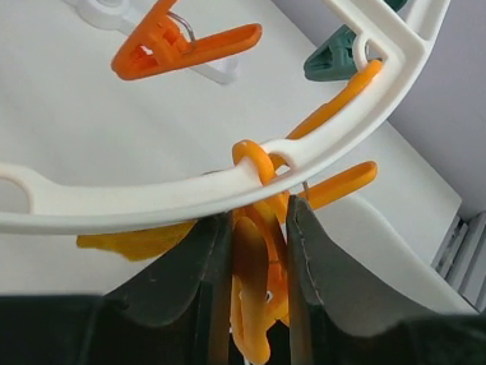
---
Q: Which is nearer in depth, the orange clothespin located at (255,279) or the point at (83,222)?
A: the point at (83,222)
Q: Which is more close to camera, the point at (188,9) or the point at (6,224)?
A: the point at (6,224)
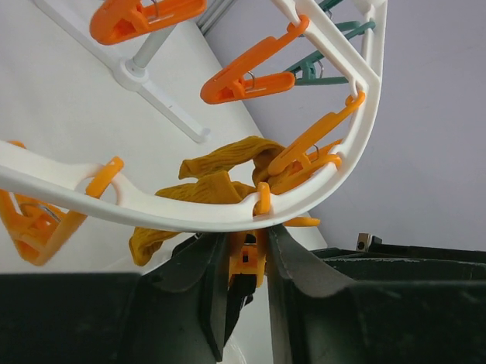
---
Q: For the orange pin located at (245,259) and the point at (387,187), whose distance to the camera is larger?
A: the point at (387,187)
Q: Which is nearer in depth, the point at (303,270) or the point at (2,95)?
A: the point at (303,270)
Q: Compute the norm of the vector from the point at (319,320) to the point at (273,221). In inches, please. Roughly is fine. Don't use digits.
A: three inches
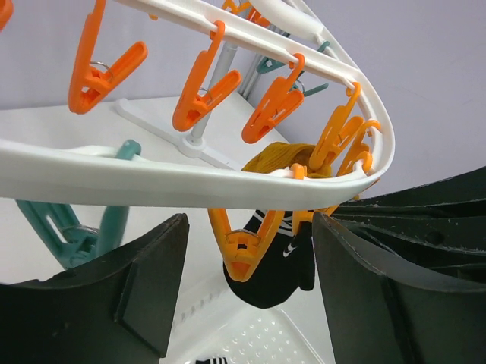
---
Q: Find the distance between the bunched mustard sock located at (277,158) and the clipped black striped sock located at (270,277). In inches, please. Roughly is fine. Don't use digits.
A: five inches
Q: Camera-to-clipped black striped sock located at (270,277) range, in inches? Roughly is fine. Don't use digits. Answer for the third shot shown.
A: nine inches
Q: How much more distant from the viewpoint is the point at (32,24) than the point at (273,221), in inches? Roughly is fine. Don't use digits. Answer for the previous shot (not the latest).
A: thirteen inches
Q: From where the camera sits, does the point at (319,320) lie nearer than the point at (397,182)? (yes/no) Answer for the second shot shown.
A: yes
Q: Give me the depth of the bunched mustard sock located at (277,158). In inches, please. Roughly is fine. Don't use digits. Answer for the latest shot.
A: eleven inches
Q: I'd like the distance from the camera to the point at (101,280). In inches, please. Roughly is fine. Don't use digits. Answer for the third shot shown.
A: three inches
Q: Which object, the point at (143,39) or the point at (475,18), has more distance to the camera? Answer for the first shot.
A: the point at (475,18)
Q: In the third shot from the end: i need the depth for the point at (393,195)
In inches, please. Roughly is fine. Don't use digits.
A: twenty-eight inches
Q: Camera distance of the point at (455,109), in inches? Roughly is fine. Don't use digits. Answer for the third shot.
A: twenty-four inches
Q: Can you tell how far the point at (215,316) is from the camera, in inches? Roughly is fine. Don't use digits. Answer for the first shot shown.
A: three inches
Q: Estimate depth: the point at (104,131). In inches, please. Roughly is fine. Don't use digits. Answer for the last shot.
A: twenty-three inches
